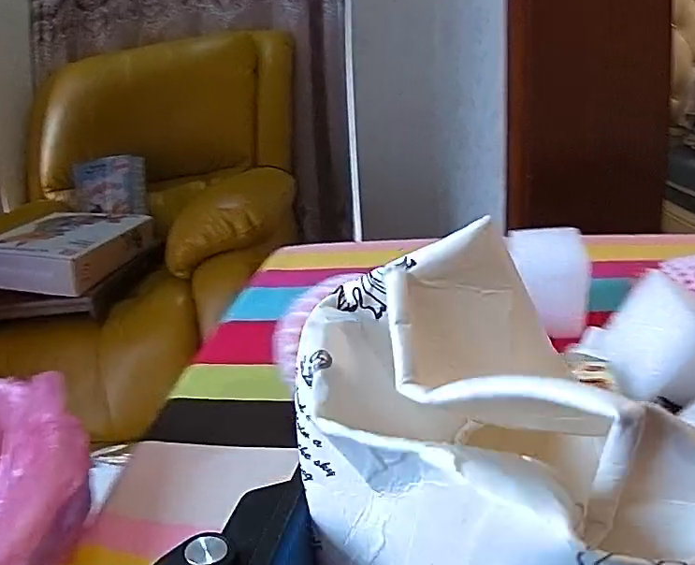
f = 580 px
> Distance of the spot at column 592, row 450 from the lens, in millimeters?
About 71 mm.
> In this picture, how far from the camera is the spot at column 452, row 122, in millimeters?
About 1377 mm.
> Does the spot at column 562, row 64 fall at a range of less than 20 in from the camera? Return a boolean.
False
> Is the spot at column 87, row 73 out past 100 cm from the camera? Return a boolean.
True
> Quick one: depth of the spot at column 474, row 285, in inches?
About 3.8 in.
